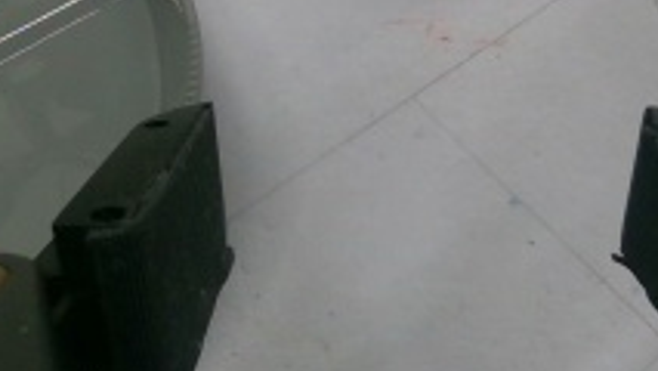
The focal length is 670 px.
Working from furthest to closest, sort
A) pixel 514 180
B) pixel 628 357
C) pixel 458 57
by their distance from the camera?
pixel 458 57 > pixel 514 180 > pixel 628 357

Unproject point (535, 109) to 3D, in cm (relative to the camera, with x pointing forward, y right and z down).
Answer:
(18.2, 5.8, -2.1)

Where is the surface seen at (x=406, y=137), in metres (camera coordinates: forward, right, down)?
(0.183, 0.021, -0.013)

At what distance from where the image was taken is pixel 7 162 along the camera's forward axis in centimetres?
19.3

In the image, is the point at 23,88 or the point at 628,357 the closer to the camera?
the point at 628,357

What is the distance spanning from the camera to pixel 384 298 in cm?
16.0

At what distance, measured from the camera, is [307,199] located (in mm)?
177

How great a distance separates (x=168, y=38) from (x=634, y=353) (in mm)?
155

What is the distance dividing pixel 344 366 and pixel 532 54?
105 millimetres

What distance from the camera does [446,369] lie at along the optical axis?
14.9 cm

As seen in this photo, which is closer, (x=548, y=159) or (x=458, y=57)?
(x=548, y=159)

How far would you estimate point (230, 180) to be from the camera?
7.18 inches

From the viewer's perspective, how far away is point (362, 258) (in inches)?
6.54

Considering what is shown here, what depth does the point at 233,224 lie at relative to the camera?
175 millimetres

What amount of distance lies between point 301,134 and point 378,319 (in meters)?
0.058

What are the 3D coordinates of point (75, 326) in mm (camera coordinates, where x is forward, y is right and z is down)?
(80, -29, 17)

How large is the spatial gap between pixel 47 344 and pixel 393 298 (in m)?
0.100

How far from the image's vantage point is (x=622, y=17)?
0.642 ft

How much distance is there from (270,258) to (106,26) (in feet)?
0.319

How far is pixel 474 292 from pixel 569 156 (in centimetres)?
4.7

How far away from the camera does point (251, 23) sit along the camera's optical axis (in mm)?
211

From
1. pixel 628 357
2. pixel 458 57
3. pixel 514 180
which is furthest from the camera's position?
pixel 458 57
